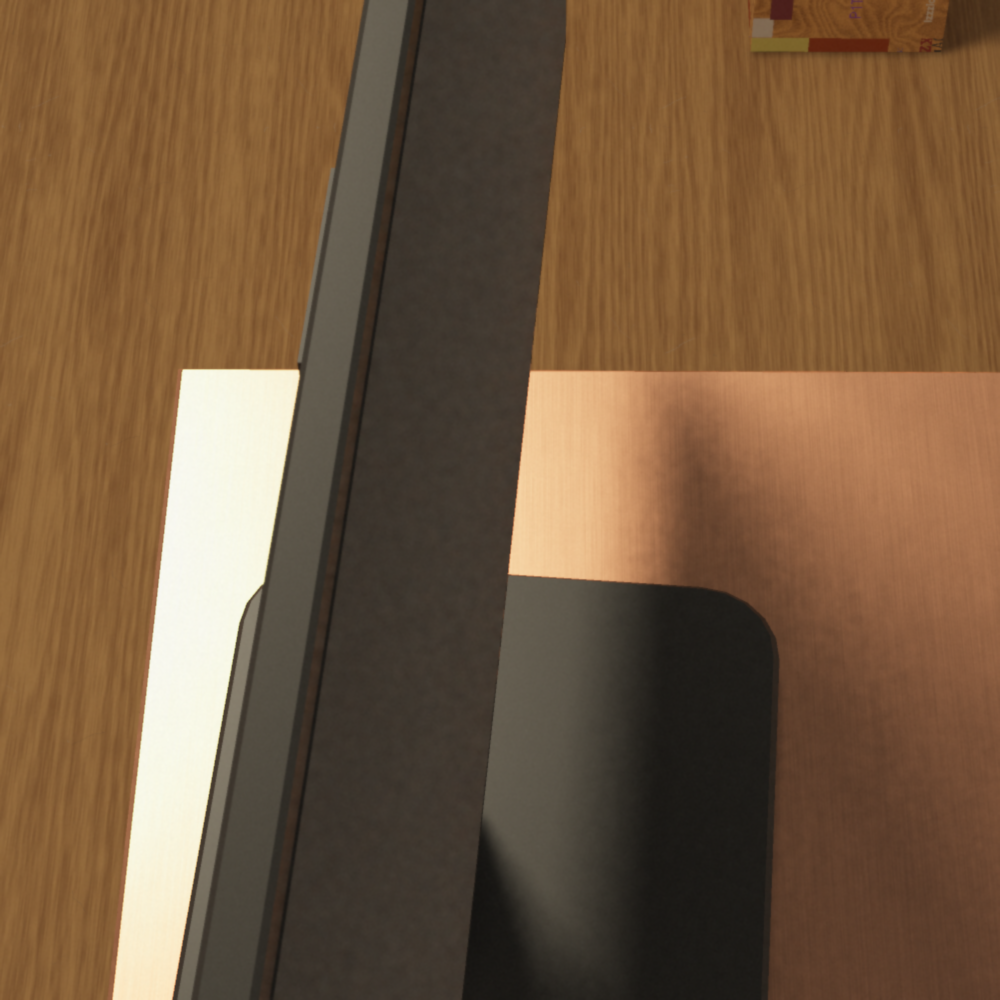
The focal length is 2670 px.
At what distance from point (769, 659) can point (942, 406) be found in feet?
0.413

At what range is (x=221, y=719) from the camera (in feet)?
2.690

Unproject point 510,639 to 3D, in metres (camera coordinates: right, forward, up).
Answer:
(0.003, 0.833, -0.044)

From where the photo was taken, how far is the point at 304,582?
348 millimetres

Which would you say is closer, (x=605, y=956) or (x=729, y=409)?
(x=605, y=956)

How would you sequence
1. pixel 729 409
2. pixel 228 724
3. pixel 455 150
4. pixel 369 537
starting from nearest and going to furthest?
pixel 369 537 → pixel 455 150 → pixel 228 724 → pixel 729 409

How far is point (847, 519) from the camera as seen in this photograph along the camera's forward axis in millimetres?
871

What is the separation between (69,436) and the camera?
2029 millimetres

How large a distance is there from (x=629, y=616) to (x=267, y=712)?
0.506 metres

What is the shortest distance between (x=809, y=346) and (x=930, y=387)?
1.175 meters

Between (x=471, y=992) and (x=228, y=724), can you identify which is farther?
(x=228, y=724)

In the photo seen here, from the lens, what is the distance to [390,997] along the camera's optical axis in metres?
0.474

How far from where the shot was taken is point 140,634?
192.2 cm

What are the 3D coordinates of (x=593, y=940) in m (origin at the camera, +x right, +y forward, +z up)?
(0.027, 0.772, -0.127)

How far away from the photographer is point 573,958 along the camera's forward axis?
2.521 ft

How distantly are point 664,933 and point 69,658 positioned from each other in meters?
1.192

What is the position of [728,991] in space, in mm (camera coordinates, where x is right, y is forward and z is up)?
(65, 762, -140)

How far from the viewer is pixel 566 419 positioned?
0.897 m

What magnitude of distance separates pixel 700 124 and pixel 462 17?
174.6cm

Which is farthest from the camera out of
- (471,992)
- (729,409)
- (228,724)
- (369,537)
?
(729,409)

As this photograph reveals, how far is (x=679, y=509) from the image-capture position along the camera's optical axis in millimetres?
875

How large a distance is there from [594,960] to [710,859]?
0.156 feet
